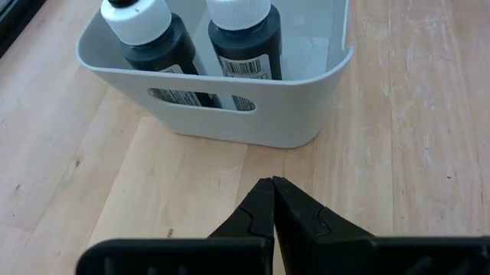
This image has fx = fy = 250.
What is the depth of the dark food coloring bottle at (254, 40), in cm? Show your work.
Real span ≈ 3.3 cm
Edges: (210, 40), (281, 40)
Span in the image = 281 - 210 = 71 px
Distance from the camera = focal length × real span / span in the image = 250 × 3.3 / 71 = 11.6 cm
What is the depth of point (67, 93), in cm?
23.2
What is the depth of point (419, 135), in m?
0.16
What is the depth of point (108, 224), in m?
0.17
